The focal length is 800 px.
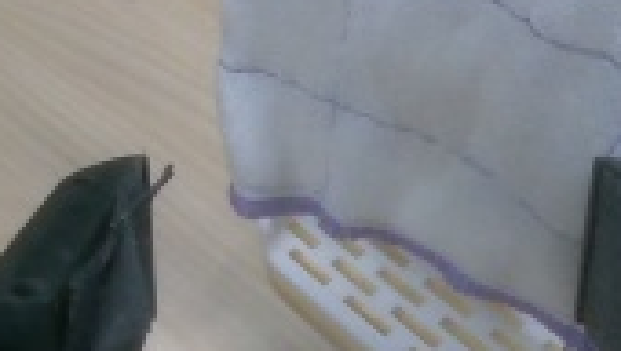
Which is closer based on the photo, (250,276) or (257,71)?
(257,71)

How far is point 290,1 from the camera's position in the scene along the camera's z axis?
203mm

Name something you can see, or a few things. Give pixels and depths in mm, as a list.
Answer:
- cloth (473,49): 174 mm

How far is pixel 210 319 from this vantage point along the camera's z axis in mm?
313

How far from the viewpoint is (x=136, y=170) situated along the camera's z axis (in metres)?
0.09

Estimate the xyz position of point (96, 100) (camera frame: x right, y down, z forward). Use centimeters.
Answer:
(-10.9, -3.8, 40.4)

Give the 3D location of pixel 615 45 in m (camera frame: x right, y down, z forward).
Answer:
(0.057, -0.024, 0.148)

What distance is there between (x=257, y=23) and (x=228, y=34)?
1.1 centimetres

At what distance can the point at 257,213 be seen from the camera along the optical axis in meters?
0.24

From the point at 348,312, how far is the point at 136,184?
21.0cm

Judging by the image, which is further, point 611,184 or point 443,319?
point 443,319

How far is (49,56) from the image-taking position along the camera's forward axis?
43.1 cm

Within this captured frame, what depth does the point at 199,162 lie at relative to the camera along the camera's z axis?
14.55 inches

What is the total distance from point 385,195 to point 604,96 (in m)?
0.08

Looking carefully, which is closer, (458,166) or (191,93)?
(458,166)

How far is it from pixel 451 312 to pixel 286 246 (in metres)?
0.07

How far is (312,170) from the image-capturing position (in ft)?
0.75

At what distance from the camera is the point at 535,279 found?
0.20 meters
